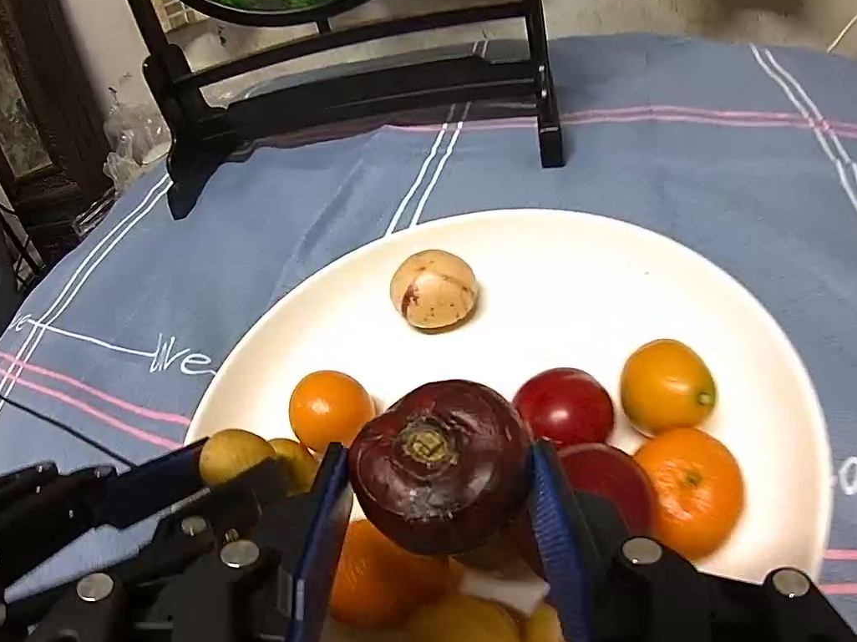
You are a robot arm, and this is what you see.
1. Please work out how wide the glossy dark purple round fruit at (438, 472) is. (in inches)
About 1.6 inches.
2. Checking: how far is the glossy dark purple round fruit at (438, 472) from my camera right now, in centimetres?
Looks like 10.5 centimetres.
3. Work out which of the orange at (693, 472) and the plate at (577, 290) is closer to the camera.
That would be the orange.
